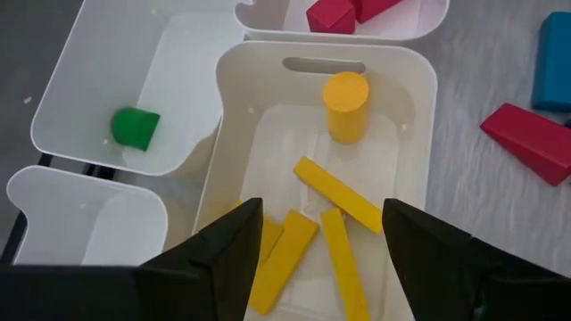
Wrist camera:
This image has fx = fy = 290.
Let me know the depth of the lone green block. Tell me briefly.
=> The lone green block is at a depth of 10.6 inches.
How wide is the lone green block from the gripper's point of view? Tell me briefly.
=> The physical width of the lone green block comes out to 1.6 inches.
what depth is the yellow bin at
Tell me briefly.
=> The yellow bin lies at roughly 7.2 inches from the camera.
